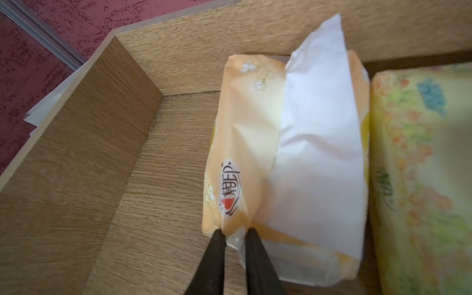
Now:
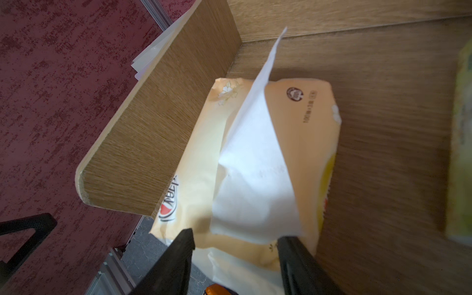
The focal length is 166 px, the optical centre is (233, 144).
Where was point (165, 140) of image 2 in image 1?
[55, 262]
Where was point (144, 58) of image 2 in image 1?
[45, 108]
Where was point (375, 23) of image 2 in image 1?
hidden
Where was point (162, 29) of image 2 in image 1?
[72, 68]
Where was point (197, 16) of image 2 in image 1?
[89, 85]
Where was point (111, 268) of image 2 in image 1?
out of view
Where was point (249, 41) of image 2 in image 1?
[171, 94]
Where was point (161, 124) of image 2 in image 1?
[42, 246]
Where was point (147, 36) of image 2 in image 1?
[50, 78]
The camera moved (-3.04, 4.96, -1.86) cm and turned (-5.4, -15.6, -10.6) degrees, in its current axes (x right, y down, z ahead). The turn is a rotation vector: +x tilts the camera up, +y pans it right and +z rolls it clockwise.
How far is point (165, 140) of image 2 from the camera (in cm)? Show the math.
Same point in image 1: (55, 262)
Lens distortion: small, but non-square pixels can throw off triangulation
Estimated depth ≈ 17.6 cm
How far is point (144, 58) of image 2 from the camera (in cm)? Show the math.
Same point in image 1: (45, 108)
Lens distortion: small, but non-square pixels can throw off triangulation
Estimated depth ≈ 46.2 cm
